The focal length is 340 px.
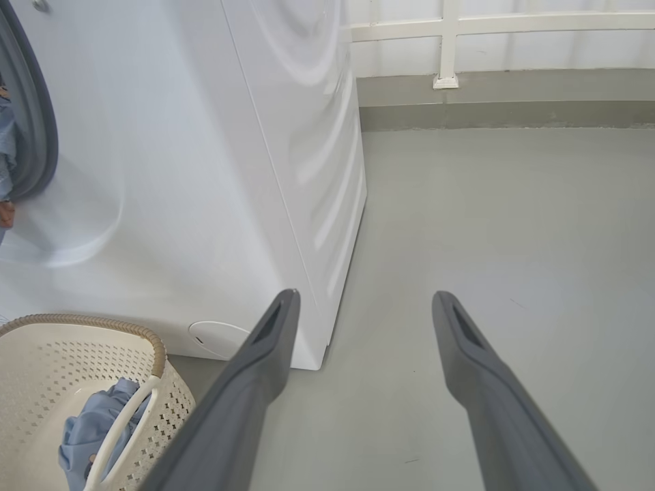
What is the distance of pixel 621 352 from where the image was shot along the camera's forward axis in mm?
383

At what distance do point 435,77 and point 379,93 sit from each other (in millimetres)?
165

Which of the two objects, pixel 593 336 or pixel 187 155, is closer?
pixel 187 155

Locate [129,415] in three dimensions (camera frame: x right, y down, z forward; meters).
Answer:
(-0.177, 0.153, 0.308)

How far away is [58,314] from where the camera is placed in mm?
436

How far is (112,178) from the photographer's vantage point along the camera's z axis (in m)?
0.270

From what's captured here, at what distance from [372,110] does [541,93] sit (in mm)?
441

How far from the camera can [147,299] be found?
0.383 metres

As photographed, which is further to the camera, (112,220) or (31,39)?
(112,220)

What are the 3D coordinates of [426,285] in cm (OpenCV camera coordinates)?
(15.9, 6.4, 52.0)

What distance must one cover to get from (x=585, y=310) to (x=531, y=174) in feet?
1.171

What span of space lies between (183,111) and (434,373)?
0.394 meters

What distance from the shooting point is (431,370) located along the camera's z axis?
420 millimetres

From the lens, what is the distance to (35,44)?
0.213 meters

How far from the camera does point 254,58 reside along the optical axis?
0.247m

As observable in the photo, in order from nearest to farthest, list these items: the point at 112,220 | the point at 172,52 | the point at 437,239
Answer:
the point at 172,52
the point at 112,220
the point at 437,239

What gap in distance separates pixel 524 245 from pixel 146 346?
0.578 metres

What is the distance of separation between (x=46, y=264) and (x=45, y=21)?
10.99 inches

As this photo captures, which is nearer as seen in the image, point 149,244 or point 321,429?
point 149,244

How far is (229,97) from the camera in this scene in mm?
222

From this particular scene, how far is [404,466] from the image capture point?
1.149 feet

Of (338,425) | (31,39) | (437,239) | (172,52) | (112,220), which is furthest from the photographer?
(437,239)

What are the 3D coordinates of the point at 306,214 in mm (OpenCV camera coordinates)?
(-21, -33, 363)
